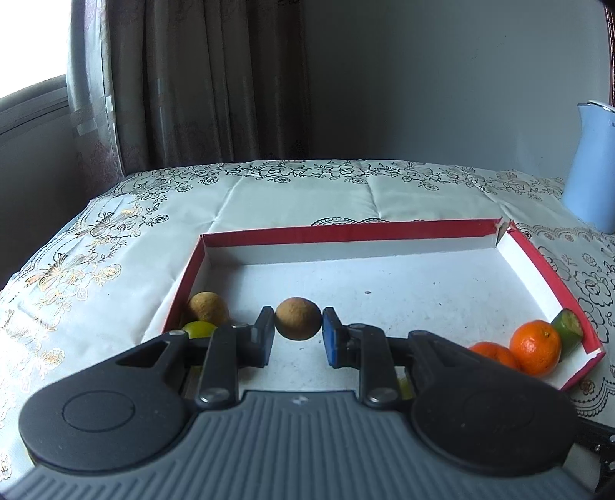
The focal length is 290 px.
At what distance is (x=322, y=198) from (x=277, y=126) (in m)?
0.796

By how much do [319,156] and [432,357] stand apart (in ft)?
4.020

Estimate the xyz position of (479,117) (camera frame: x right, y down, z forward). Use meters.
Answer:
(0.648, -0.455, 0.810)

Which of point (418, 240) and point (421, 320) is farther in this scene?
point (418, 240)

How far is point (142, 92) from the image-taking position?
515 millimetres

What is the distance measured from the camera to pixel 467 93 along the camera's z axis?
79.3 centimetres

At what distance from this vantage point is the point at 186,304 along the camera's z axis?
19.3 cm

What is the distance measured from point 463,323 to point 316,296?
12.2 cm

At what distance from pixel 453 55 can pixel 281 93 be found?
680mm

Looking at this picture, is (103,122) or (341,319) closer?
(341,319)

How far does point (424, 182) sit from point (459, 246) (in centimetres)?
20.0

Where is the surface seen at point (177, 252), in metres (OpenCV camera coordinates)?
(-0.131, 0.009, 0.288)

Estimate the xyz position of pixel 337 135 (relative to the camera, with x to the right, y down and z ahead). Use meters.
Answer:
(0.158, -0.452, 1.142)

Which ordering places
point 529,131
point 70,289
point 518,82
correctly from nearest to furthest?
point 70,289 < point 518,82 < point 529,131

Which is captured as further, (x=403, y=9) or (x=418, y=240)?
(x=403, y=9)

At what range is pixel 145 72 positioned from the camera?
1.640 ft

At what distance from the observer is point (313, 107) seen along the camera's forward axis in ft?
3.698

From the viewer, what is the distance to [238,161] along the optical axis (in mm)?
854

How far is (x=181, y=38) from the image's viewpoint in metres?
0.533

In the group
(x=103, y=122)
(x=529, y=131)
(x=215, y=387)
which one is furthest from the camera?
(x=529, y=131)

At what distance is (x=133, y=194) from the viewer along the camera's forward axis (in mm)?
422

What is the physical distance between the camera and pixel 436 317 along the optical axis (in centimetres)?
20.1

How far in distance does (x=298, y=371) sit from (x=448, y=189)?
37.8cm
